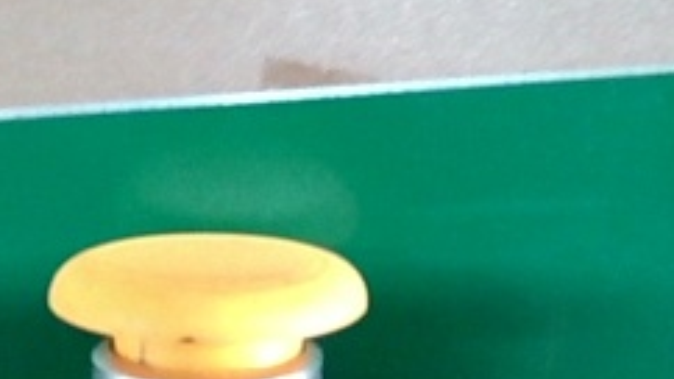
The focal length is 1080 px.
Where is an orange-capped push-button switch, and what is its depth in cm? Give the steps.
Pixel: (201, 307)
Edge pixels: (54, 310), (363, 310)
Apparent size = 363 − 54 = 309 px
Physical size ≈ 3.9 cm
Depth = focal length × physical size ÷ apparent size = 1080 × 3.9 ÷ 309 = 13.6 cm
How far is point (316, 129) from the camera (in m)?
0.148
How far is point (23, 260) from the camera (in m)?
0.152
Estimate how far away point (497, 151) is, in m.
0.147
